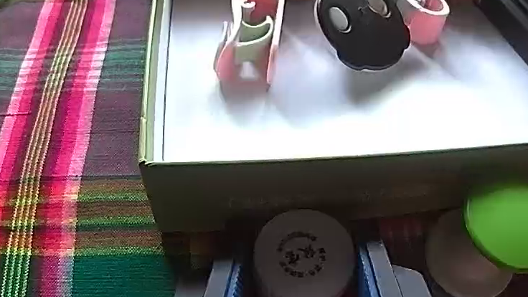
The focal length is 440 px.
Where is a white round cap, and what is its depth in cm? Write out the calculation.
Pixel: (302, 253)
Edges: (256, 276), (354, 246)
Size in pixels = √((354 - 256)² + (276 - 246)²) = 102 px
True size ≈ 2.6 cm
Depth = focal length × true size / size in pixels = 440 × 2.6 / 102 = 11.2 cm
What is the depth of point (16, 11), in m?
0.18
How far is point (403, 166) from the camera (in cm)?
11.4
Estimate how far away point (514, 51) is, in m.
0.21
